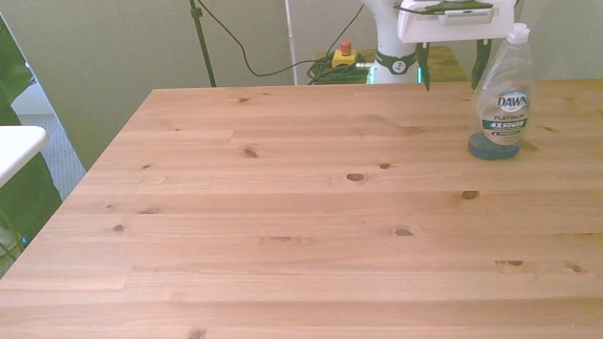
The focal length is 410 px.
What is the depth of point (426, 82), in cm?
76.7
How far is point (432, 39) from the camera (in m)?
0.72
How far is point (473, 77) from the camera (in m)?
0.77
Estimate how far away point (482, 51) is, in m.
0.74
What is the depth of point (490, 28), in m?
0.71
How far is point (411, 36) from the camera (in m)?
0.72
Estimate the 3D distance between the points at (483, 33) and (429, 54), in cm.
9.8
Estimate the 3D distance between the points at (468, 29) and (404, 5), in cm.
12.0
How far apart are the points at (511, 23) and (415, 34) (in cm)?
16.2
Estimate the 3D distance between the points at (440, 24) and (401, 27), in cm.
6.9
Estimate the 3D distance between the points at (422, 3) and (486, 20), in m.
0.12
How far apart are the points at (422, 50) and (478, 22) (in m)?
0.10
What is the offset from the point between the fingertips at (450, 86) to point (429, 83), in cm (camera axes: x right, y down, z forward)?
-4.3, -0.5, -1.4
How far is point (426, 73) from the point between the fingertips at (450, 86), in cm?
5.9
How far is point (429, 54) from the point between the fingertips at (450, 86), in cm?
8.4
